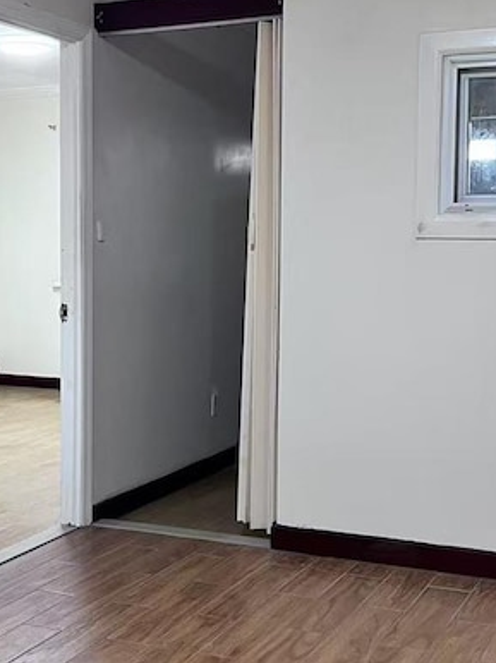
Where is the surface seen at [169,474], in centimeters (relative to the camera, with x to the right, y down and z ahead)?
(-41, 73, 555)

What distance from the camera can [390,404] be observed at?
4.26 metres

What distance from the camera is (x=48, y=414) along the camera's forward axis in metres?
8.20

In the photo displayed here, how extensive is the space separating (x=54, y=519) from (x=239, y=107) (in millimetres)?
2629

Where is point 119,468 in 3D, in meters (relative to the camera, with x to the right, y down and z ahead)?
(-0.61, 0.64, 5.10)

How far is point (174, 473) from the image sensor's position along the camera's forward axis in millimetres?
5611

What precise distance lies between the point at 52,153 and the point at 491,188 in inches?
237

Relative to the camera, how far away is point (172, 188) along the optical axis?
5.50 meters

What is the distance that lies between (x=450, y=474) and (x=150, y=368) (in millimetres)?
1754

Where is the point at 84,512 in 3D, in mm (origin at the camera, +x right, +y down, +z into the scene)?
(-730, 808, 4844)

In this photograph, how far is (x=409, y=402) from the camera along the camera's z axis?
4.23 meters

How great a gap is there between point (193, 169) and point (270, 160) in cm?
122

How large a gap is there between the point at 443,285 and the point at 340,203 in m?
0.53

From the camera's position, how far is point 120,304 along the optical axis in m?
5.07

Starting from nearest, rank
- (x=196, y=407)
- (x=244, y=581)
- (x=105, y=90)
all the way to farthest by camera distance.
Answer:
(x=244, y=581) → (x=105, y=90) → (x=196, y=407)

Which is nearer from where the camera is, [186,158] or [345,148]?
[345,148]

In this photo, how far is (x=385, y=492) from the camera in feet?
14.1

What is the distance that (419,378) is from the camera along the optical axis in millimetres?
4213

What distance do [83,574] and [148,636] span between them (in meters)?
0.73

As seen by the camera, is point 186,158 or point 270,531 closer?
point 270,531

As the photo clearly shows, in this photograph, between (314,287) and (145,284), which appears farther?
(145,284)

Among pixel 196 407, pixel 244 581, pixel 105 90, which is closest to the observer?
pixel 244 581

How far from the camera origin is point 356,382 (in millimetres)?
4314
